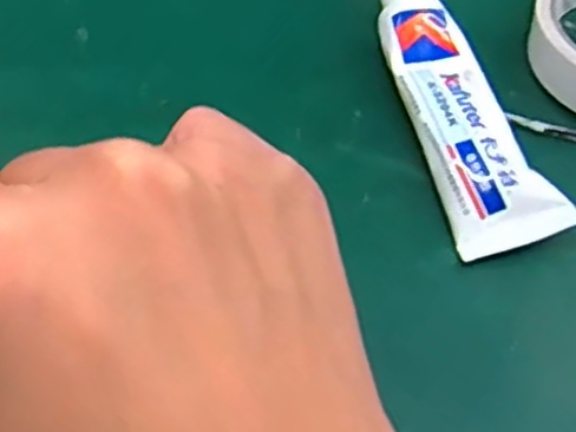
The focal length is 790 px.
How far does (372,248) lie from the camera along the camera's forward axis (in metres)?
0.28

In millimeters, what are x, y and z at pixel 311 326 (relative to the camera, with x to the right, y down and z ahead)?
(4, 21, 152)

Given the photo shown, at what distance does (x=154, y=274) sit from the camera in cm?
12.9

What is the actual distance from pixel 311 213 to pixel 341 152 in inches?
5.49

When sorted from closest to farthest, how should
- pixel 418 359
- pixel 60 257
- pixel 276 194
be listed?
pixel 60 257
pixel 276 194
pixel 418 359

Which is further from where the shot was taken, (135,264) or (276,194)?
(276,194)

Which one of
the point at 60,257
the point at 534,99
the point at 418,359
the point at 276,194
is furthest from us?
the point at 534,99

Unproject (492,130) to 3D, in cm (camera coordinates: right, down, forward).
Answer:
(7.0, -3.0, 28.3)

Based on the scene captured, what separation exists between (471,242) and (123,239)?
16.9cm

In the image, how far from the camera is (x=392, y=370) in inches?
10.43

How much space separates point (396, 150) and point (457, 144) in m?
0.02

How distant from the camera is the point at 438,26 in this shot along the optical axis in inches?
12.18

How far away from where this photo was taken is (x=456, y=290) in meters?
0.27

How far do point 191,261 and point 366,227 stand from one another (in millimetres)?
157

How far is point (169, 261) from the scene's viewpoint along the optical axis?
13.1cm

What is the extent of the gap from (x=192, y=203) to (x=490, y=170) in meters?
0.17

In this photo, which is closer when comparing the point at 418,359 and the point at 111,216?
the point at 111,216

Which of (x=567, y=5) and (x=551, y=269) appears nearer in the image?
(x=551, y=269)

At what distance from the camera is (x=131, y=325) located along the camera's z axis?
0.13 meters

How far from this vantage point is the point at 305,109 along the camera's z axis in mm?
316

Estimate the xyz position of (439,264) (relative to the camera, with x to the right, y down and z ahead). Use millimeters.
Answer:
(50, 16, 275)

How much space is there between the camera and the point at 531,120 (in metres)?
0.30
